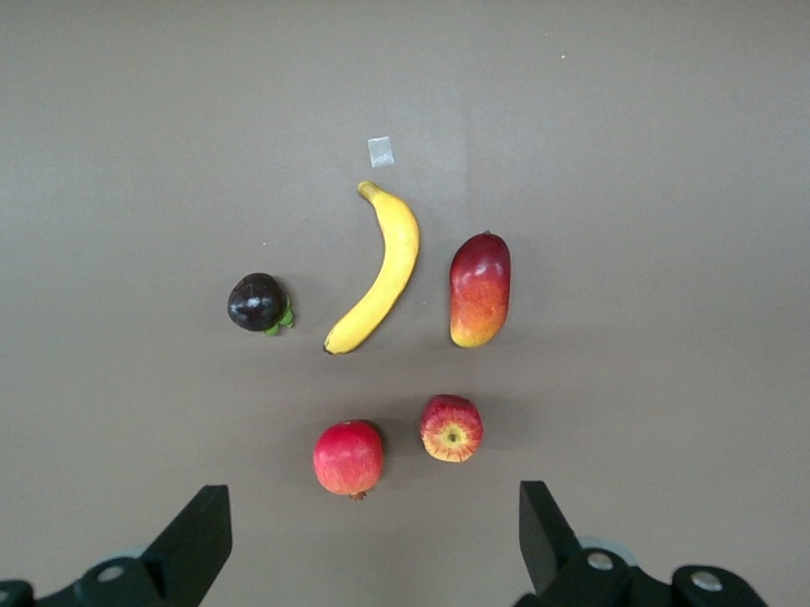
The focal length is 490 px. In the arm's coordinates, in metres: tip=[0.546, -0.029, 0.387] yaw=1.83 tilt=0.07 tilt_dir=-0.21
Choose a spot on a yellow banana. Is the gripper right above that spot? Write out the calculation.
Yellow banana: pixel (358, 323)
Where the gripper would land: (411, 310)
Error right in the picture ≈ -0.055 m
Error up in the picture ≈ -0.006 m
Picture right, in the arm's axes = (cos(yaw), sin(yaw)) = (cos(1.83), sin(1.83)) = (-0.256, 0.967)
Picture up, in the arm's axes = (-sin(yaw), cos(yaw)) = (-0.967, -0.256)
Move = error right × picture right + error up × picture up = -0.055 × (-0.256, 0.967) + (-0.006) × (-0.967, -0.256) = (0.020, -0.052) m
Target = tip + move = (0.546, -0.029) + (0.020, -0.052) = (0.566, -0.081) m
Length of the move = √(0.020² + (-0.052)²) = 0.056 m
Lined up (within 0.02 m)? 0.056 ≥ 0.02, so no
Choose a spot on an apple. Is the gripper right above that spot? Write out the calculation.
Apple: pixel (451, 429)
Where the gripper would land: (411, 310)
Error right in the picture ≈ 0.040 m
Error up in the picture ≈ -0.117 m
Picture right, in the arm's axes = (cos(yaw), sin(yaw)) = (cos(1.83), sin(1.83)) = (-0.256, 0.967)
Picture up, in the arm's axes = (-sin(yaw), cos(yaw)) = (-0.967, -0.256)
Move = error right × picture right + error up × picture up = 0.040 × (-0.256, 0.967) + (-0.117) × (-0.967, -0.256) = (0.103, 0.069) m
Target = tip + move = (0.546, -0.029) + (0.103, 0.069) = (0.649, 0.040) m
Length of the move = √(0.103² + 0.069²) = 0.124 m
Lined up (within 0.02 m)? 0.124 ≥ 0.02, so no
